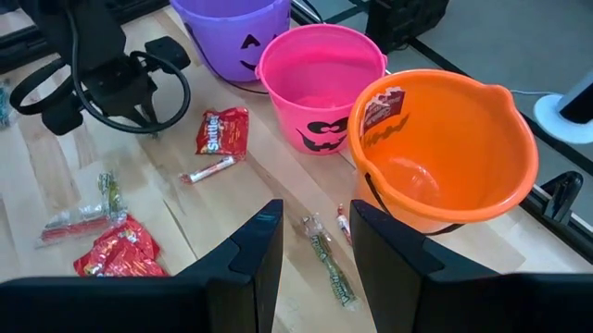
### If you had to nudge the red squarish candy packet at column 220, row 140 out of the gripper's reach, which direction, left or right, in the camera frame would you nudge it?
A) left B) right
A

### As a diptych made by cutting this image in two, which panel omits the orange bucket at column 443, row 147, right or left?
A) right B) left
B

